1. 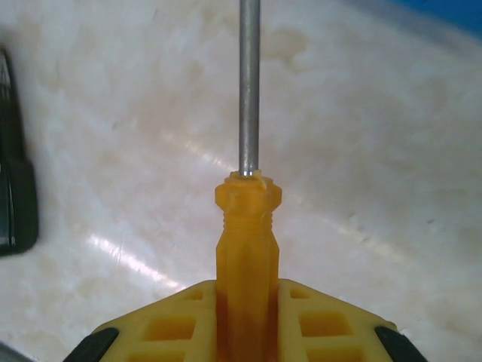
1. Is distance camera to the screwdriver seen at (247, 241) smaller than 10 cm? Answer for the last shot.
Yes.
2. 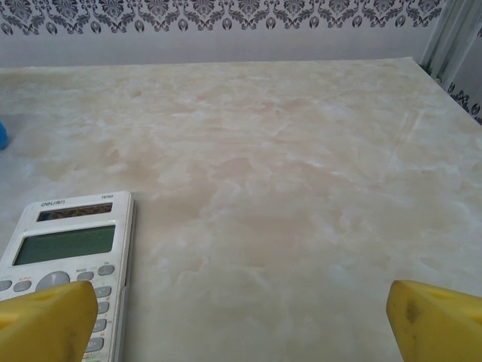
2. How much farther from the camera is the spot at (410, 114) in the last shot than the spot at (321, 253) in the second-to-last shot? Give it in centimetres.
11.9 cm.
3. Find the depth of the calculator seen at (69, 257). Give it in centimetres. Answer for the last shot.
18.3 cm.
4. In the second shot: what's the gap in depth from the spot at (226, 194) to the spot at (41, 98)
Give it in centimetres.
11.1 cm.
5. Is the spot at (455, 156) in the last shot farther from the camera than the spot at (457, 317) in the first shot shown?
Yes.
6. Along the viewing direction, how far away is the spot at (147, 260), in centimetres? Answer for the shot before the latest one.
20.7 cm.
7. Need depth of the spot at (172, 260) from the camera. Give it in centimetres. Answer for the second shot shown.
19.7 cm.
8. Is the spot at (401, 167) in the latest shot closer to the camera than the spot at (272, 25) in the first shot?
No.
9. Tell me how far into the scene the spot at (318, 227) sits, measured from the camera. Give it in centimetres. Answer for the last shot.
21.4 cm.
